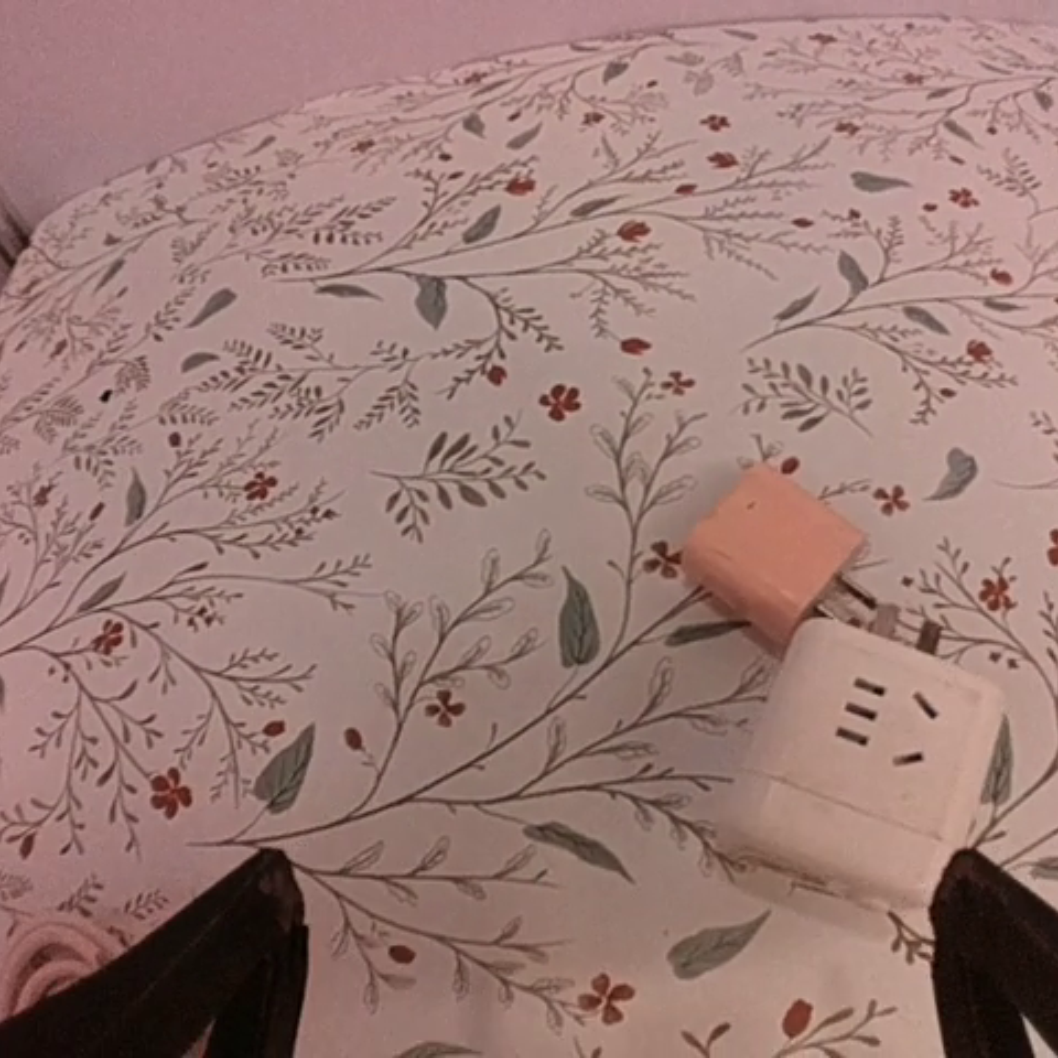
- camera to the pink adapter at (x=774, y=552) distance pls
Tell me briefly.
- Maybe 21.9 centimeters.
- camera to the white socket cube at (x=869, y=761) distance pls
Tell me briefly.
- Maybe 15.7 centimeters.
- How broad is the pink adapter at (x=774, y=552)? Tell me briefly.
- 4.3 centimeters wide.
